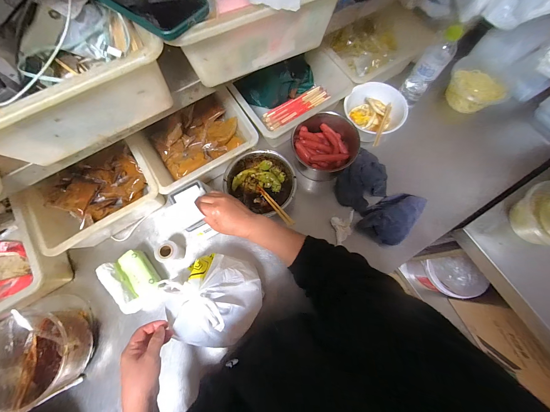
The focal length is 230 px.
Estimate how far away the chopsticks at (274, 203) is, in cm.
59.1
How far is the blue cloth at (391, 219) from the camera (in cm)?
59.5
